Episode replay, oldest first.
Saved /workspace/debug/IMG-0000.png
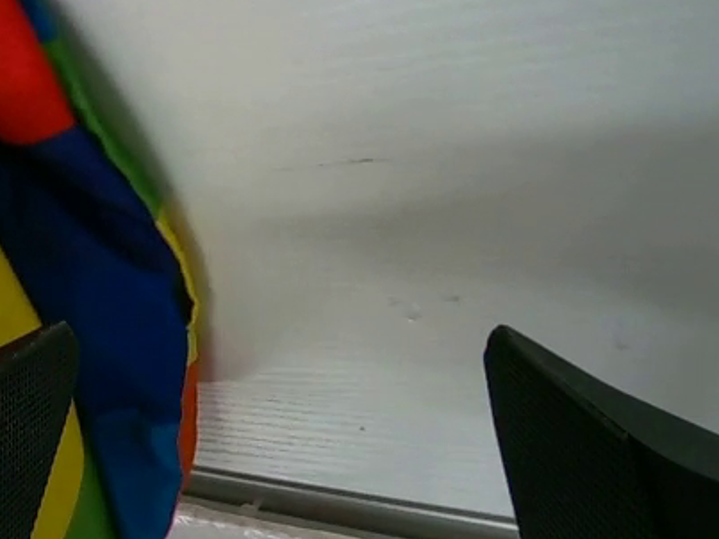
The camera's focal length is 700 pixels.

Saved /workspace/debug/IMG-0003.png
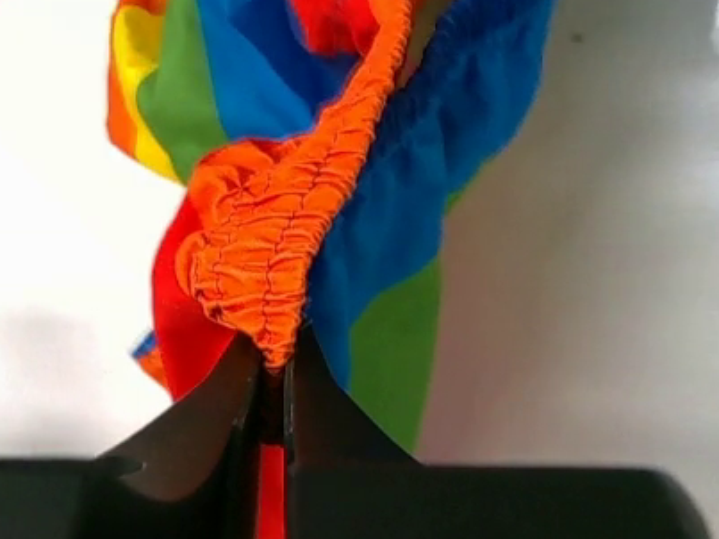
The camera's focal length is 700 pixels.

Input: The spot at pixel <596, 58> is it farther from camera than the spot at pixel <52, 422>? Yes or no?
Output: No.
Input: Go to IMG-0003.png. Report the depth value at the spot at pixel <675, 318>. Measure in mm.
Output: 353mm.
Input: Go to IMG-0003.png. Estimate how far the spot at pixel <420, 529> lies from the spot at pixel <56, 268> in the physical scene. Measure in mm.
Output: 618mm.
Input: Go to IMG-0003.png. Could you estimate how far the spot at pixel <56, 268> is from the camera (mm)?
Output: 587mm.
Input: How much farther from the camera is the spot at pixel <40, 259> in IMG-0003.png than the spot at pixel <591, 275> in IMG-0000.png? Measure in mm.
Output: 395mm.
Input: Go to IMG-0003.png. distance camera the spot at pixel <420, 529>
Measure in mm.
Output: 31mm.
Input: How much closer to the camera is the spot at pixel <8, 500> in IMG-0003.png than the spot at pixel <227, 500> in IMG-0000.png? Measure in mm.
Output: 326mm.
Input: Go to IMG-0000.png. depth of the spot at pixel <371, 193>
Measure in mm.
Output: 211mm.
